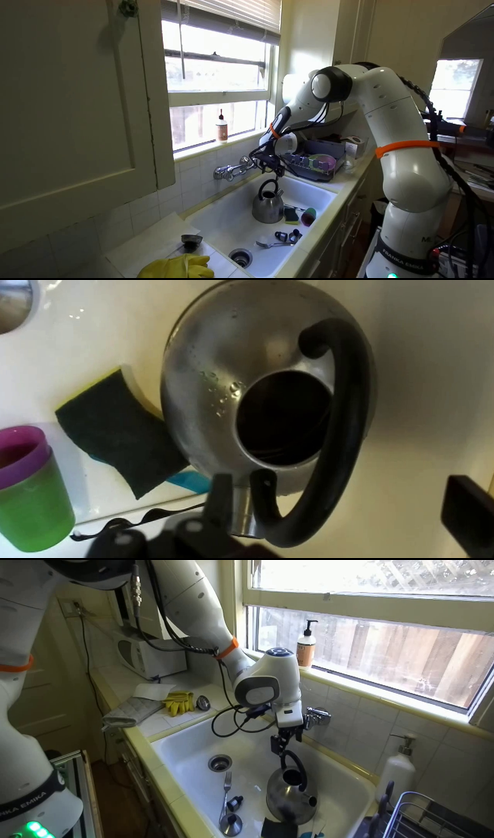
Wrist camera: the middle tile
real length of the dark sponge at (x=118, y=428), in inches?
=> 4.5 inches, roughly.
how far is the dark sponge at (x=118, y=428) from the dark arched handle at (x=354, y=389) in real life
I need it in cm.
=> 25.8 centimeters or so.
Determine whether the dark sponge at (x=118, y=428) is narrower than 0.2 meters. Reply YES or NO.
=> YES
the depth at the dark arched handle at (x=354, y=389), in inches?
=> I'd estimate 7.2 inches.
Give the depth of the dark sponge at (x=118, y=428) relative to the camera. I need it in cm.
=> Roughly 36.8 centimeters from the viewpoint.
